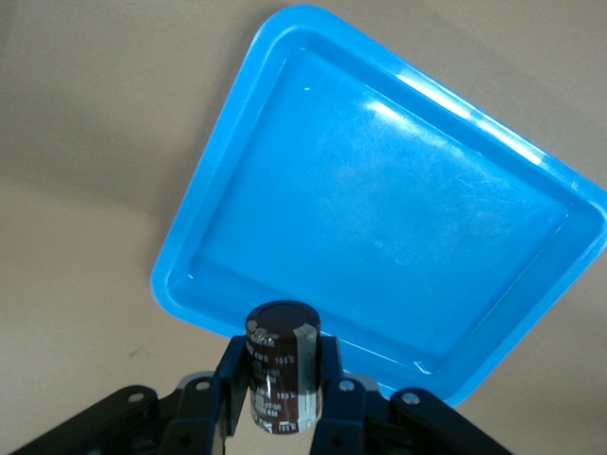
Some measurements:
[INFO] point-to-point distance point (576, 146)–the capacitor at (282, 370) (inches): 12.4
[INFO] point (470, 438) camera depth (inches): 3.6
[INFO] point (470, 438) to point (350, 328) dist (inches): 10.8
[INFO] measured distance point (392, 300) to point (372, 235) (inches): 2.9
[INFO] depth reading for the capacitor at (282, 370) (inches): 5.4
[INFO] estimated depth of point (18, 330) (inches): 13.6
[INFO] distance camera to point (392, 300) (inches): 13.9
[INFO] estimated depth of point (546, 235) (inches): 13.2
